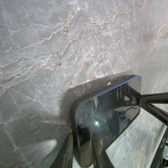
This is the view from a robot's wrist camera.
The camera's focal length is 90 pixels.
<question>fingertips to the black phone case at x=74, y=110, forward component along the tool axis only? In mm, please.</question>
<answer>roughly 7 millimetres</answer>
